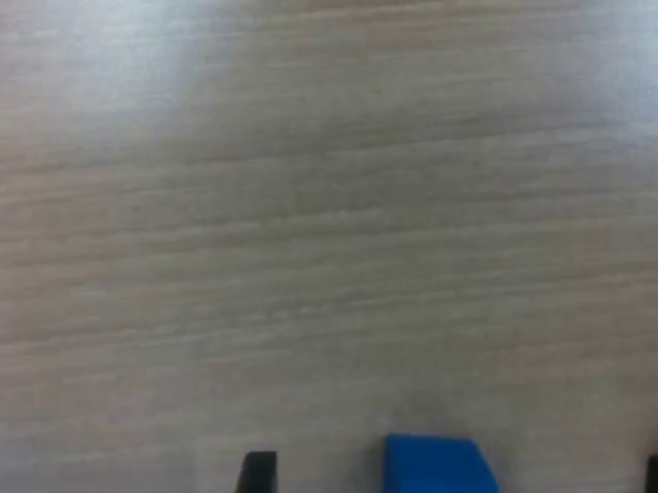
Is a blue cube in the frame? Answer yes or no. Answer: yes
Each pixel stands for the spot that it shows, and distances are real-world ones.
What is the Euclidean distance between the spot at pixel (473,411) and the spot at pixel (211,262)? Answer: approx. 8.6cm
